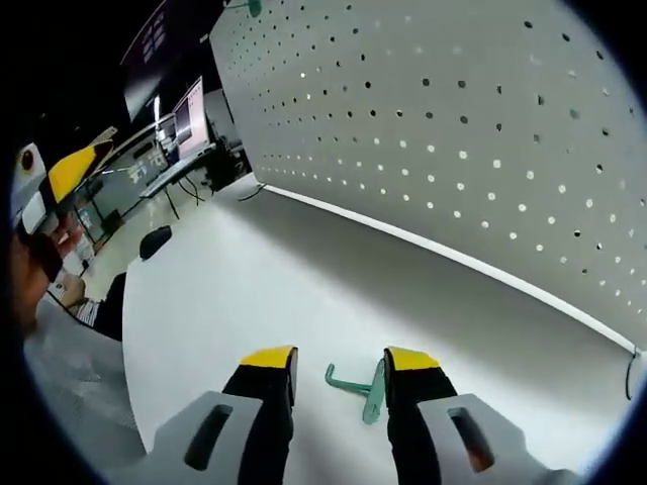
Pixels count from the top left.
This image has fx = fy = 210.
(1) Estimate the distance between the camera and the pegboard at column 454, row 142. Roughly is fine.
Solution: Approximately 12 cm
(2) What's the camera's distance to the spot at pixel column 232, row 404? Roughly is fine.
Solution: Approximately 5 cm
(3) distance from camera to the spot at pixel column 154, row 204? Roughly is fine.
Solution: Approximately 372 cm
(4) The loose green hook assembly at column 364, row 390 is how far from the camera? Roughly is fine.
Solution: Approximately 12 cm
